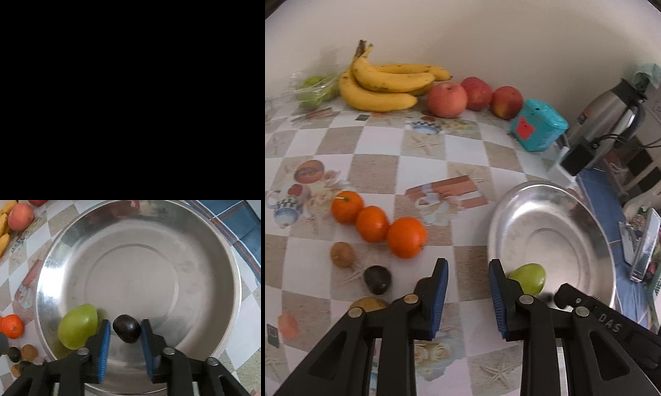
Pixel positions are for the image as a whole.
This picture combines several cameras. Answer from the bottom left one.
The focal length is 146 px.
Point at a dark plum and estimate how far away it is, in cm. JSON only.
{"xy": [126, 329], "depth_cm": 11.4}
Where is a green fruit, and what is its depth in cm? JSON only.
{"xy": [78, 329], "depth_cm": 13.6}
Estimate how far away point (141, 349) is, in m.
0.142
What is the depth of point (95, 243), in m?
0.197
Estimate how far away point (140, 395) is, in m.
0.099
